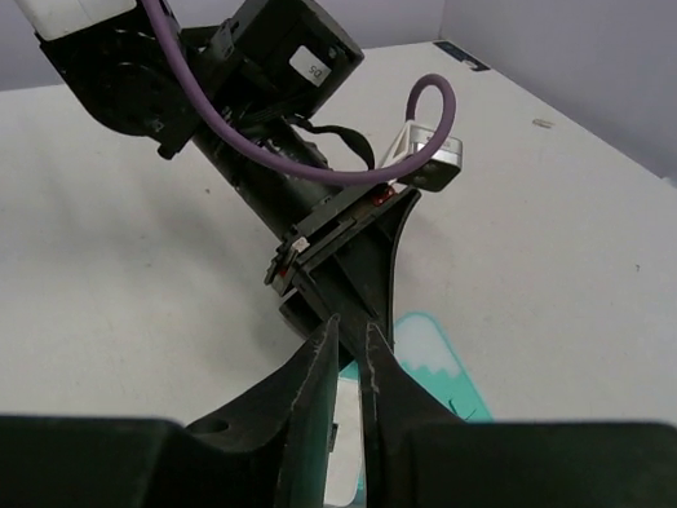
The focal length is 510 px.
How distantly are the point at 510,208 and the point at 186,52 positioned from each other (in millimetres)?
344

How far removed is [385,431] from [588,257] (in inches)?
17.86

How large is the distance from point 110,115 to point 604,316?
0.391m

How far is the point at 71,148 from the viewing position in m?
0.513

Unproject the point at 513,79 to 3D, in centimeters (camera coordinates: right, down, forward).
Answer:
(26.7, -26.5, 76.6)

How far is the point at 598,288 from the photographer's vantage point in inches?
17.07

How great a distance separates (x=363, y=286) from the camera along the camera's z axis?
0.301 metres

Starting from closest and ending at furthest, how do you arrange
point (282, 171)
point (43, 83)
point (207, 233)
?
point (282, 171) < point (207, 233) < point (43, 83)

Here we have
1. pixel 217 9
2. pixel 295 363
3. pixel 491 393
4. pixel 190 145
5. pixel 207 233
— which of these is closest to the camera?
pixel 295 363

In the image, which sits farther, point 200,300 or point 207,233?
point 207,233

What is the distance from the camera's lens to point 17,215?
43.4 cm

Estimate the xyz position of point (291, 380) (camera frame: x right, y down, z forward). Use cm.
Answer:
(-0.9, 2.5, 9.9)

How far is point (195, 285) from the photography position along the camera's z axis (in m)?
0.395

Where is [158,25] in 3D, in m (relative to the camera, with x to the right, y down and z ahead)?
(-0.087, -0.111, 0.255)

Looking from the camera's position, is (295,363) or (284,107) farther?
(284,107)

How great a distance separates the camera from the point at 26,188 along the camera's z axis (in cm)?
46.1

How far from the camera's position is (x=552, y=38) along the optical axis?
689mm

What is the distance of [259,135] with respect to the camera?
12.27 inches

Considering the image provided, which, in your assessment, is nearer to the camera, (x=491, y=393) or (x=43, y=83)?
(x=491, y=393)

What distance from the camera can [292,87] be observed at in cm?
30.6

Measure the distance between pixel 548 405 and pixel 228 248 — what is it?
277 millimetres

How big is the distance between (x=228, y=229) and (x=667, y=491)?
43.3 centimetres

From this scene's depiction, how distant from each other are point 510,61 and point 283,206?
1.942ft
